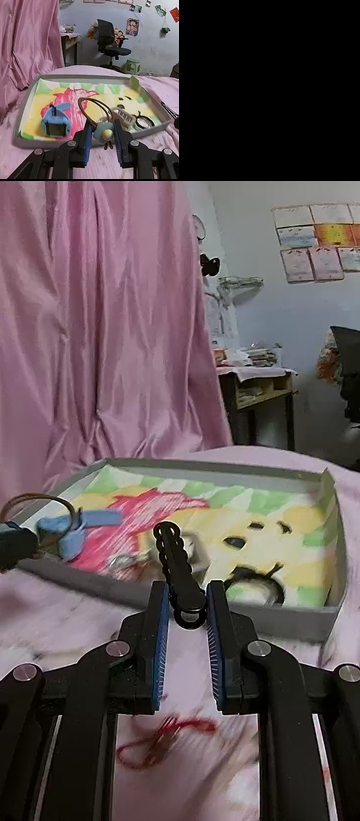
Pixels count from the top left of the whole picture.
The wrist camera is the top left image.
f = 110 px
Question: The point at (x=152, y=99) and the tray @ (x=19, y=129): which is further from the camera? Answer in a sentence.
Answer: Ranking the point at (x=152, y=99) and the tray @ (x=19, y=129) by depth, the farther comes out as the point at (x=152, y=99).

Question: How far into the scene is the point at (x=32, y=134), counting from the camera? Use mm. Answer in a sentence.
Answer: Along the camera's viewing axis, the point at (x=32, y=134) is 186 millimeters out.

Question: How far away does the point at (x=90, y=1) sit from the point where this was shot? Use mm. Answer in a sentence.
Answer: The z-distance from the camera to the point at (x=90, y=1) is 1603 millimeters.

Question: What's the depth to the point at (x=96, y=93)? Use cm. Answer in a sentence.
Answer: The estimated depth of the point at (x=96, y=93) from the camera is 34.2 centimeters.

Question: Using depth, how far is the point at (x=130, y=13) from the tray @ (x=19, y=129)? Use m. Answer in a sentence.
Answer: The vector from the point at (x=130, y=13) to the tray @ (x=19, y=129) has a length of 2.339 meters.

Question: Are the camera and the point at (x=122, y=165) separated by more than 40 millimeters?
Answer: Yes

